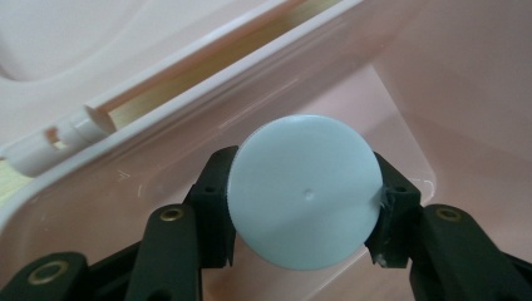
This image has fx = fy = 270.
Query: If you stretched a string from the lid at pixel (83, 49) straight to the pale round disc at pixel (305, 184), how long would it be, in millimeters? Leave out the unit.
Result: 87
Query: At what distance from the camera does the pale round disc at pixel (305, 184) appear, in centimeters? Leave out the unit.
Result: 7.6
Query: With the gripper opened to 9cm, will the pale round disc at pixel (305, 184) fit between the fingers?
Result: Yes
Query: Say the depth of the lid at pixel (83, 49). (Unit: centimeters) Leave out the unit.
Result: 9.2
